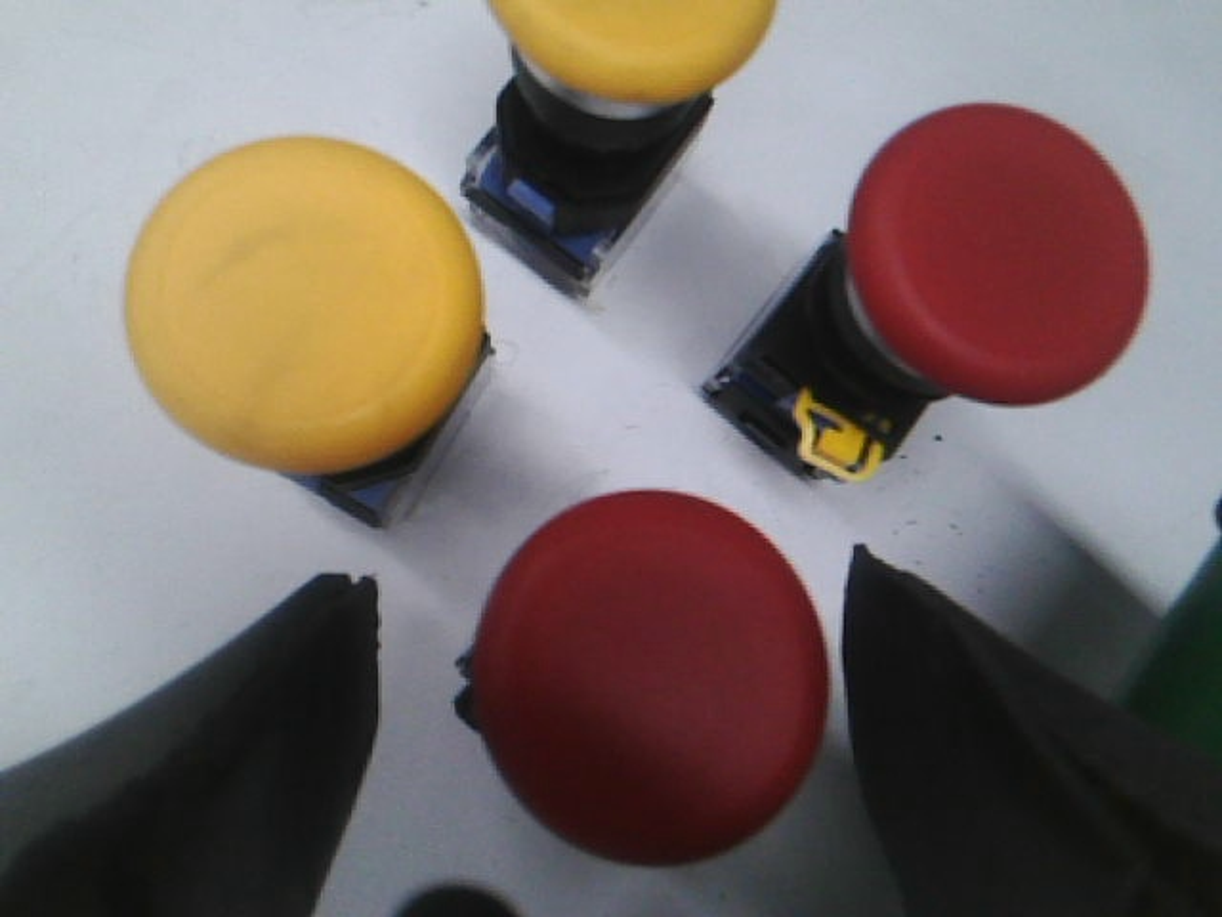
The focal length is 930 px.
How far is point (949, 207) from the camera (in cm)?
11.4
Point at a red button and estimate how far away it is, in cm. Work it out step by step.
Position in the image: (652, 663)
Endpoints: (521, 547), (779, 805)
Apparent size = sqrt((779 - 521)**2 + (805 - 547)**2) = 365 px
True size ~ 3.8 cm
Distance = focal length * true size / apparent size = 930 * 3.8 / 365 = 9.7 cm
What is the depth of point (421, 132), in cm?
18.5
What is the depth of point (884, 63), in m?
0.204
